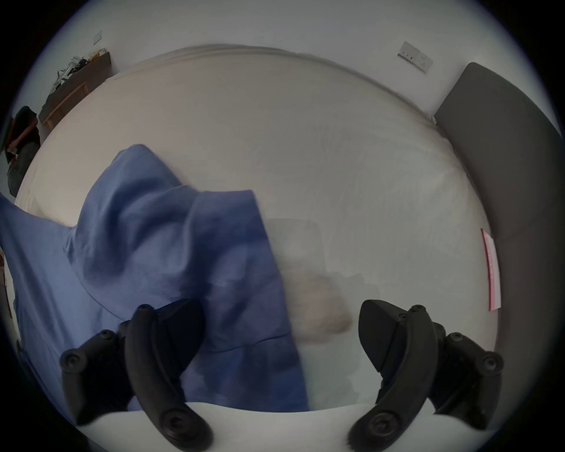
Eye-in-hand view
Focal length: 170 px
Depth to point (275, 146), please. Give it in centimetres. No need to be exact.
=> roughly 16 centimeters
What's the camera depth reading for point (152, 138), in centimetres? No need to be exact.
=> roughly 14 centimeters
Camera distance of point (394, 269), in centimetres? No need to be exact.
=> roughly 13 centimeters
Checking: how far is point (158, 143) from my camera right now, in centimetres? No need to be exact.
=> roughly 14 centimeters
In the actual world, point (152, 138) is how far from point (240, 164), in centimetres? No need to be exact.
=> roughly 13 centimeters
Has point (240, 164) got more than 6.3 centimeters of space between it and the camera? (yes/no)
=> yes
